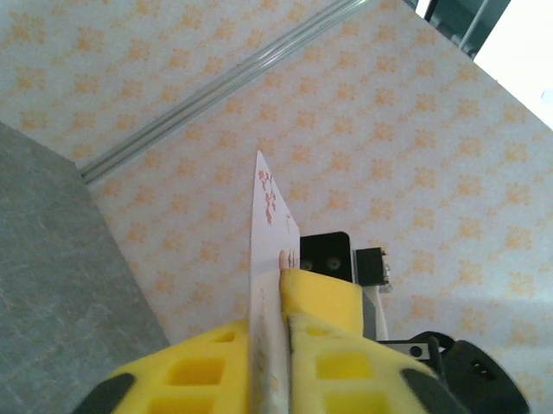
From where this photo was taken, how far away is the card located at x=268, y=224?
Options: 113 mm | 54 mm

113 mm

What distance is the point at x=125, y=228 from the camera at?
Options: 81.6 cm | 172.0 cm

81.6 cm

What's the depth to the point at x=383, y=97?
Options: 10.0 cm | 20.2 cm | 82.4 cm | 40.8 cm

82.4 cm

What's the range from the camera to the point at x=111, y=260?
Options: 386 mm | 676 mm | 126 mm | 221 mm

676 mm

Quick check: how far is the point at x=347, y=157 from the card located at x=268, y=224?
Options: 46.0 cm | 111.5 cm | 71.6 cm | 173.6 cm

71.6 cm

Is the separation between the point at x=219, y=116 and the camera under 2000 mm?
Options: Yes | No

Yes

